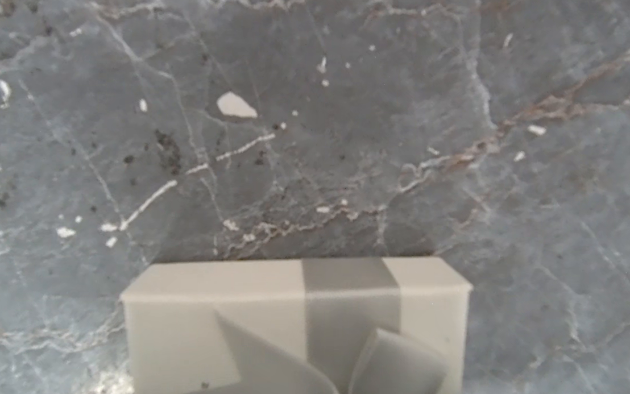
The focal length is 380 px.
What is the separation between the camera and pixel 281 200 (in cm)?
9.6

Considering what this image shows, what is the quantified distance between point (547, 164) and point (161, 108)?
0.10 m

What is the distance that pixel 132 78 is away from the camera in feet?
0.29

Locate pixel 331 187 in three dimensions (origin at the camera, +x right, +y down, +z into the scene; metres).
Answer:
(0.004, -0.002, 0.096)

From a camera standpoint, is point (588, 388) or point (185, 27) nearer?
point (185, 27)

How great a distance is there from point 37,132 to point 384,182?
0.08 m

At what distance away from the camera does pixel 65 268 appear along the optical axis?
94 millimetres

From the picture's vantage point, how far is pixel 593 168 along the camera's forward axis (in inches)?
4.00

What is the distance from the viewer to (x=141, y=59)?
0.09 metres

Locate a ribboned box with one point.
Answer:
(293,328)

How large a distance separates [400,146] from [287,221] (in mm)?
33

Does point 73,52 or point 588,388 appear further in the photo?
point 588,388

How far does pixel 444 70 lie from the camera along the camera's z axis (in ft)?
0.31

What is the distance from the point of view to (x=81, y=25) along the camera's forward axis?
85mm

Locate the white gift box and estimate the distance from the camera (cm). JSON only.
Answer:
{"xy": [182, 345], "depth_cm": 7.7}

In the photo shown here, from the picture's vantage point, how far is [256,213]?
0.10 meters

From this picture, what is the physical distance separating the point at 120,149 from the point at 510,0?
99mm

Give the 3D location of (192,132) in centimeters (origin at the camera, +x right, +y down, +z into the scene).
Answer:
(-3.0, -1.4, 9.1)
